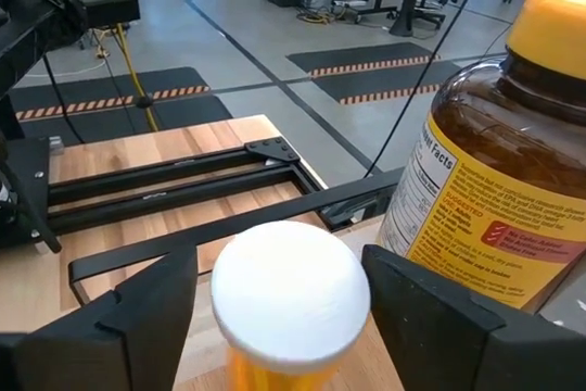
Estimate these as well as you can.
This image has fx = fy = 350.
Is the big yellow bottle near <498, 186> sitting left or right of the fingertips?
Answer: Right.
From the hand camera, give the big yellow bottle near <498, 186>'s vertical offset from the gripper centerline. (Unit: centimeters) No need to be exact.
Answer: Up by 2 cm.
